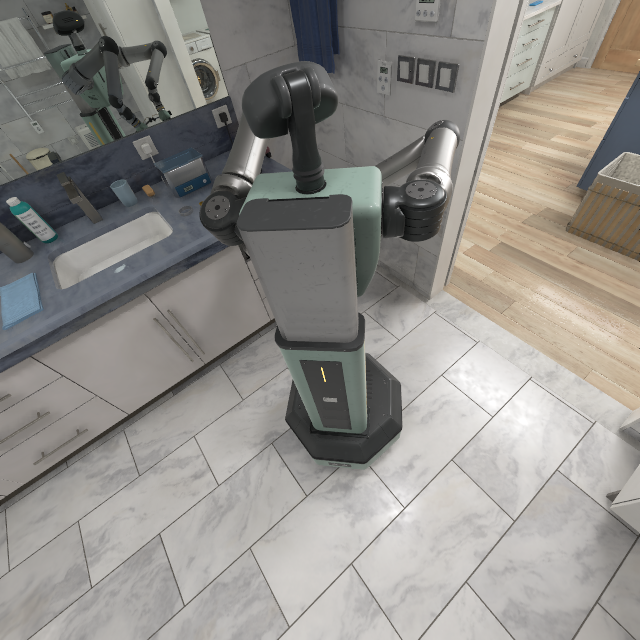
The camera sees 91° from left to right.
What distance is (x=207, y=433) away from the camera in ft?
5.434

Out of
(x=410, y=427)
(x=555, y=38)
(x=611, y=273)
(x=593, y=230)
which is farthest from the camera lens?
(x=555, y=38)

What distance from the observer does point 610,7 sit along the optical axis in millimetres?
3464

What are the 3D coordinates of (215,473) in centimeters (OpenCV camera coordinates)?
(-51.3, 75.4, 152.8)

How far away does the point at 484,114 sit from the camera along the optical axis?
1.212m

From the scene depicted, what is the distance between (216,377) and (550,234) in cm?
247.9

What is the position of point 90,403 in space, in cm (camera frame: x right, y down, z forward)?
(-106.8, 38.9, 144.8)

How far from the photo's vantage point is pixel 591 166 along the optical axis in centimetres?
221.2

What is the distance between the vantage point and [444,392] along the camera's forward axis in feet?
5.324

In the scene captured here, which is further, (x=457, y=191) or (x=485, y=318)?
(x=485, y=318)

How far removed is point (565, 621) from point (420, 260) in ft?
5.322

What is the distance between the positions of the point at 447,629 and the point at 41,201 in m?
2.360

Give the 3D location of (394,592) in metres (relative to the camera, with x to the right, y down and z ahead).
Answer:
(0.283, 1.034, 1.181)

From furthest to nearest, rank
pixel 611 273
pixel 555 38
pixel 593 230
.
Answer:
pixel 555 38
pixel 593 230
pixel 611 273

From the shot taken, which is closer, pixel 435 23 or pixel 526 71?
pixel 435 23

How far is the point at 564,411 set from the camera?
1.490 meters

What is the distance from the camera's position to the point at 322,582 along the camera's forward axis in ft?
4.023

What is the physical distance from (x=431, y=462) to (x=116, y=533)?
148.2 centimetres

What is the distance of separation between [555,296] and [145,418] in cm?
252.1

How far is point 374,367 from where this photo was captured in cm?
147.9

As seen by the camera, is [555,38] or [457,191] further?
[555,38]

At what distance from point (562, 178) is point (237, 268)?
280.4cm

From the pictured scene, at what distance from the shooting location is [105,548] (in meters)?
1.395
